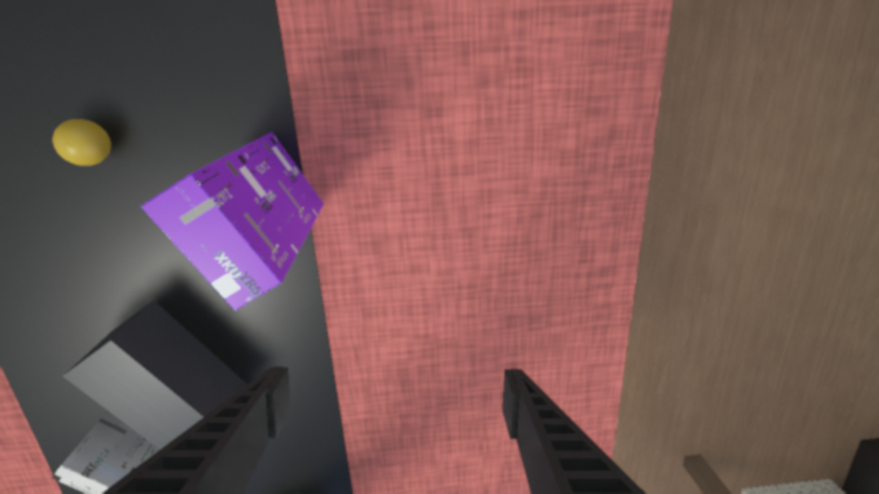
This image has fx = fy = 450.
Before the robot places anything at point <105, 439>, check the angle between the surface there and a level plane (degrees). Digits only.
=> 90
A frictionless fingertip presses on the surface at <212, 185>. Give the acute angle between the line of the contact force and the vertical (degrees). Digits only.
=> 89
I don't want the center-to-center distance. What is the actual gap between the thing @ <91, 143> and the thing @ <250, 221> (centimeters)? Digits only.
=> 10.7
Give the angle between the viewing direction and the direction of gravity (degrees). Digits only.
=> 22
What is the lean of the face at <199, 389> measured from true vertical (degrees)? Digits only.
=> 0
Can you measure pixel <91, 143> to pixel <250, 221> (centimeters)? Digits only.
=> 21.1
